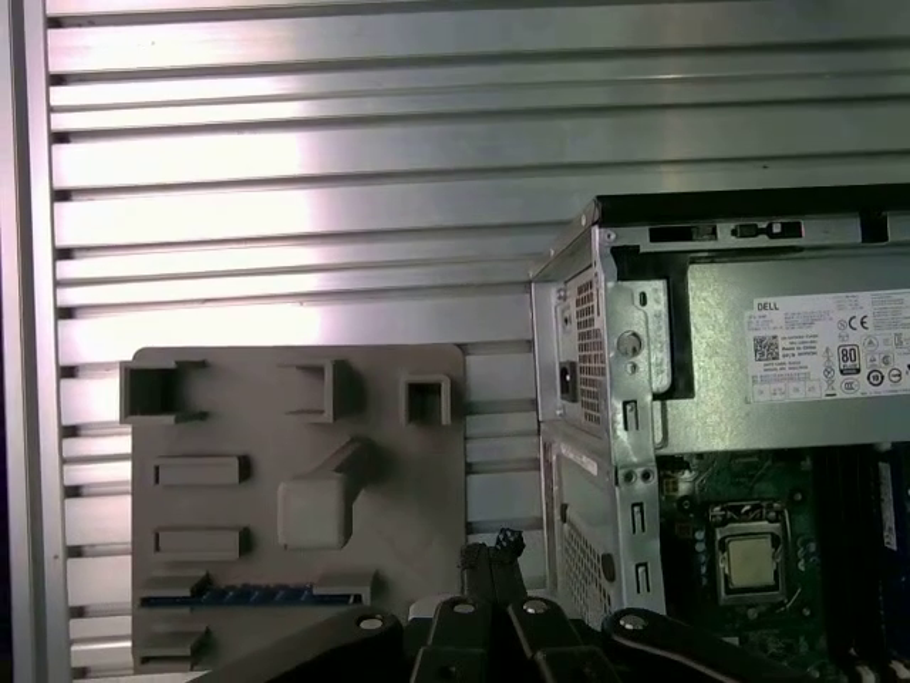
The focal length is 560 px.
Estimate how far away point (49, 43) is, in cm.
38.0
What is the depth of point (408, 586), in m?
0.368
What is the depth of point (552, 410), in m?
0.364
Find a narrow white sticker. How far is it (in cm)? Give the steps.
Pixel: (819, 347)
Edges: (826, 295), (832, 398)
Apparent size = √((832 − 826)² + (398 − 295)²) = 103 px
Actual size ≈ 4.1 cm
Distance from the camera = focal length × actual size ÷ apparent size = 560 × 4.1 ÷ 103 = 22.3 cm
